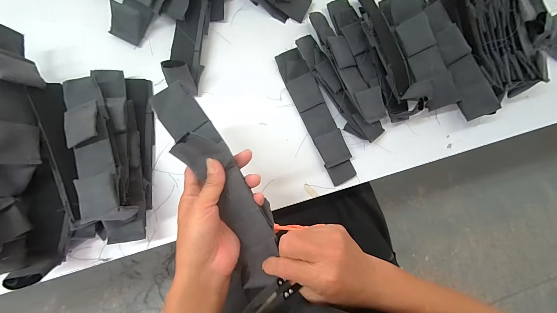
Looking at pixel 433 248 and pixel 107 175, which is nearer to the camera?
pixel 107 175

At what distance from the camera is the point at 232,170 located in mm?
272

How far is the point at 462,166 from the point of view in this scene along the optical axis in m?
1.228

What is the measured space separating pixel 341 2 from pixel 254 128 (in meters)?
0.257

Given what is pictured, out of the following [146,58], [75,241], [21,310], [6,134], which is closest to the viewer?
[6,134]

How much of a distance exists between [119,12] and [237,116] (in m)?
0.227

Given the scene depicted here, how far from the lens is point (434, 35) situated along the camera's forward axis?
43.5 centimetres

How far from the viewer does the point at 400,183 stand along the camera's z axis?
4.045 ft

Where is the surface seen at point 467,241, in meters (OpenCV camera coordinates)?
(0.904, 0.406, 1.244)

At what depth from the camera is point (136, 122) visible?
381 mm

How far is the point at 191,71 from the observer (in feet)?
1.286

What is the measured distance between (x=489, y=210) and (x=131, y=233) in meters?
1.495

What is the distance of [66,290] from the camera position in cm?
113.9

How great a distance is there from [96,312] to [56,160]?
114.3 centimetres

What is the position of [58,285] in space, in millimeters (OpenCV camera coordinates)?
(-958, 563, 1132)

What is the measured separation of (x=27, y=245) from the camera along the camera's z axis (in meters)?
0.317

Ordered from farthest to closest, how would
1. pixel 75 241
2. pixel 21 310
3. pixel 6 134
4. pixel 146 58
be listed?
pixel 21 310, pixel 146 58, pixel 75 241, pixel 6 134

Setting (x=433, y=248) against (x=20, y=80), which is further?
(x=433, y=248)

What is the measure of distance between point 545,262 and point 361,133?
1.496 meters

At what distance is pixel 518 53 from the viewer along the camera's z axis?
406 mm

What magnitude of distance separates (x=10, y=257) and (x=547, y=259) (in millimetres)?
1875

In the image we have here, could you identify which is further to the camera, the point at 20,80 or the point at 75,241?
the point at 75,241

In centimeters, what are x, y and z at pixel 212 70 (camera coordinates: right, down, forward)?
(-10.7, -14.0, 42.3)
